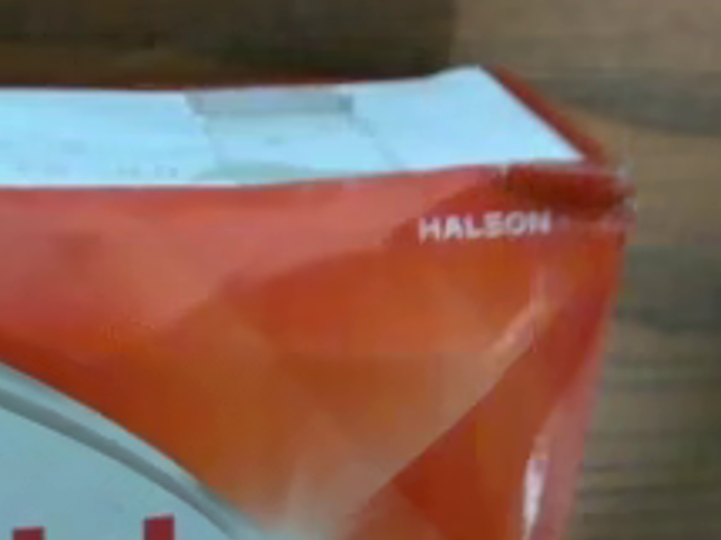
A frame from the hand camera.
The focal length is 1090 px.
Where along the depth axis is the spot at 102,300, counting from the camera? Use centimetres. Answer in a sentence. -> The camera is 6.2 centimetres from the spot at 102,300.
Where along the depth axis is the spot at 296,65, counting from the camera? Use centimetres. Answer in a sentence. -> The camera is 10.1 centimetres from the spot at 296,65.
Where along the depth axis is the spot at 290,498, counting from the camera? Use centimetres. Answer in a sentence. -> The camera is 7.0 centimetres from the spot at 290,498.
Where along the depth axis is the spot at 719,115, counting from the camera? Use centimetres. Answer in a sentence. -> The camera is 11.6 centimetres from the spot at 719,115.
